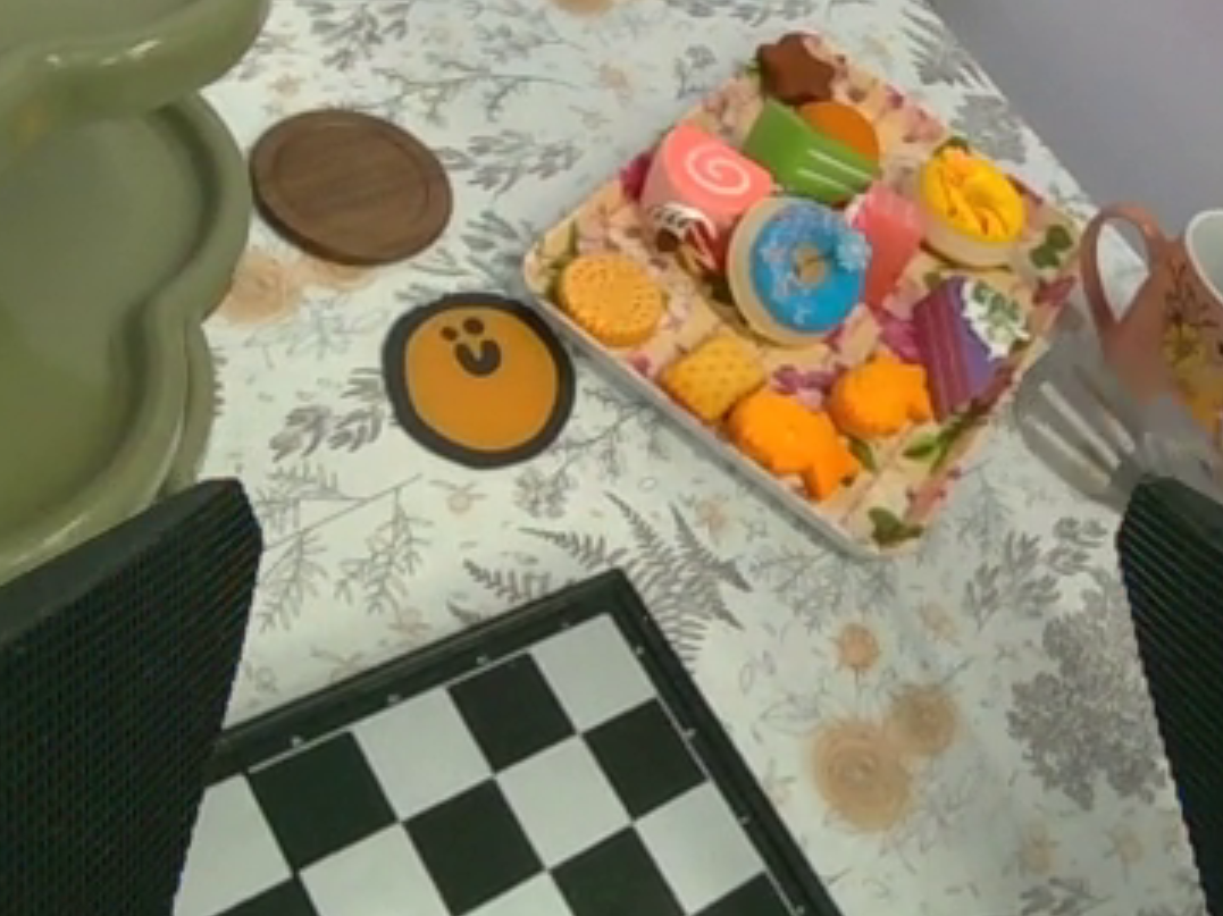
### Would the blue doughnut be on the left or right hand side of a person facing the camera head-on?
left

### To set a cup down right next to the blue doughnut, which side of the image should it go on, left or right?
right

